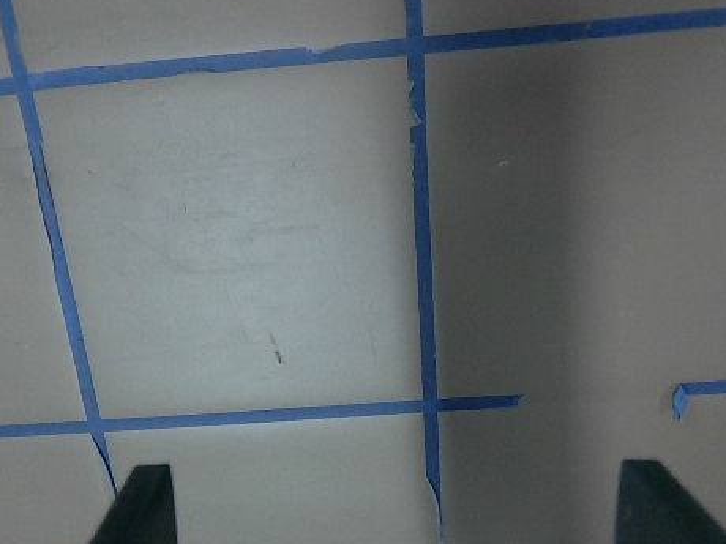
- What's the z-distance of the point at (425, 7) from the camera? Tell me briefly.
- Along the camera's viewing axis, the point at (425, 7) is 43.2 cm out.
- please estimate depth for the point at (543, 172)
Tell me briefly.
- The point at (543, 172) has a depth from the camera of 46.1 cm.
- distance from camera to the point at (168, 175)? Tell me briefly.
- Looking through the camera, the point at (168, 175) is about 46.0 cm away.
- Next, the distance between the point at (543, 172) and the point at (63, 172). Tell me briefly.
- The real-world distance between the point at (543, 172) and the point at (63, 172) is approximately 29.8 cm.
- How far off is the point at (63, 172) from whoever took this picture? Tell me briefly.
- Seen from the camera, the point at (63, 172) lies at a depth of 46.0 cm.
- Let me know the depth of the point at (119, 420). Tell me briefly.
- From where the picture was taken, the point at (119, 420) is about 51.1 cm away.
- From the camera's point of view, is the point at (128, 292) more than 90 cm away? Yes or no?
- no
